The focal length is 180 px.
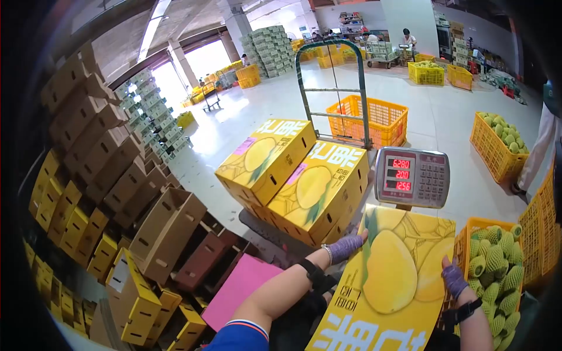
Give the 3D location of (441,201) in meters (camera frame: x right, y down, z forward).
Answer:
(0.440, 0.056, 0.395)

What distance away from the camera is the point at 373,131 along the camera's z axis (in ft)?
3.823

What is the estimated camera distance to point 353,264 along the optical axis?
389 millimetres

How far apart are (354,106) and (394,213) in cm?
138.4

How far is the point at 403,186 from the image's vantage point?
451 millimetres

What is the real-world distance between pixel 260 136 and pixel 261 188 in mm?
312

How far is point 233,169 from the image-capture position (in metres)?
0.738

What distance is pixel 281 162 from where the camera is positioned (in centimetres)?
71.5

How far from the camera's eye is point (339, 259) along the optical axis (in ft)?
1.275

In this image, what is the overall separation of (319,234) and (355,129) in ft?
3.116

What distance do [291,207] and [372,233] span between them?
1.072 ft

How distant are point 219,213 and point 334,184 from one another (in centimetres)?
103.1

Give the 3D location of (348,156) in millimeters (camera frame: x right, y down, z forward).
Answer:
(235, -109, 732)

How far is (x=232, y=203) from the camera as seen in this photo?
1.431 meters

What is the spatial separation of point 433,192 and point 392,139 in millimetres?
810

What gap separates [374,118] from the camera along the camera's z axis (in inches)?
56.11

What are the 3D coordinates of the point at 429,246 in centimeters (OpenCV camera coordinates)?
(34.0, 16.0, 33.2)

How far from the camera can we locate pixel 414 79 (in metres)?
1.909
